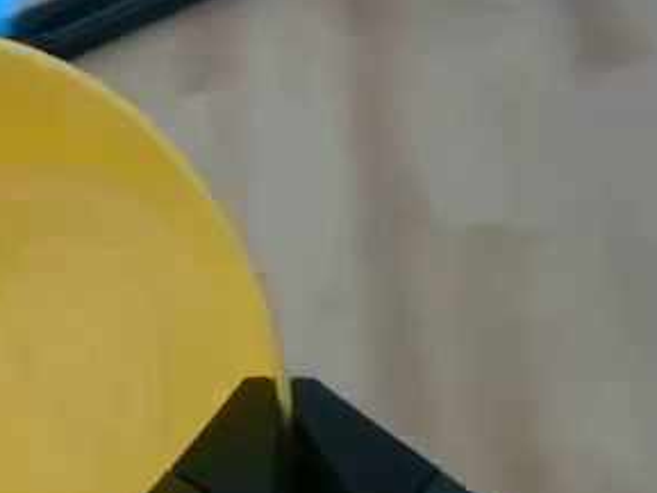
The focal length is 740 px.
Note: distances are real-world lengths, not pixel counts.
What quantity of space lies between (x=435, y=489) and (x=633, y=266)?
1.106 ft

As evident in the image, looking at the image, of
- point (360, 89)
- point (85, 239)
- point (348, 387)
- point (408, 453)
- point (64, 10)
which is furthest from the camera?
point (64, 10)

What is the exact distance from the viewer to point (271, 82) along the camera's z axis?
0.551 meters

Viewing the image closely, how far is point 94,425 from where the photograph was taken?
0.141 m

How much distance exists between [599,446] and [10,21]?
67.8 cm

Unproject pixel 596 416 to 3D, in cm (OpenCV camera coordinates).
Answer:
(12.0, 7.8, 35.0)

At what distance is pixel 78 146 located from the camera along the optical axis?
0.416 ft

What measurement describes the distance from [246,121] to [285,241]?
0.117 metres

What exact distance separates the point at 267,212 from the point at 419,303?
12.9 centimetres

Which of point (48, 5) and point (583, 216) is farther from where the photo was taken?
point (48, 5)

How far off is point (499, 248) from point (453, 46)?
158mm

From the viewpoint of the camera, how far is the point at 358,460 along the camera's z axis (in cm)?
7.8

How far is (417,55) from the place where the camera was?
0.508 meters

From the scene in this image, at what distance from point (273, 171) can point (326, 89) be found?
71 millimetres

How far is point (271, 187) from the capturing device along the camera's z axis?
0.497 m

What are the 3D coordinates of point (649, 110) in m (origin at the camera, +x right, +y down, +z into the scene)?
(0.167, -0.072, 0.424)

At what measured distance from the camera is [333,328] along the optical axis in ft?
1.391

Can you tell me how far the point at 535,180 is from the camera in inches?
16.80

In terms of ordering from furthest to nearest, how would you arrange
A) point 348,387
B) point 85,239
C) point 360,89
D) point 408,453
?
point 360,89, point 348,387, point 85,239, point 408,453

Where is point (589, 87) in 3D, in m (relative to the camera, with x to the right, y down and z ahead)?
(0.144, -0.089, 0.445)

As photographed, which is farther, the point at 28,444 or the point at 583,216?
the point at 583,216

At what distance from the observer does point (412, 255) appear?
0.429 meters

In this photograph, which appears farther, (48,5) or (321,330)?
(48,5)
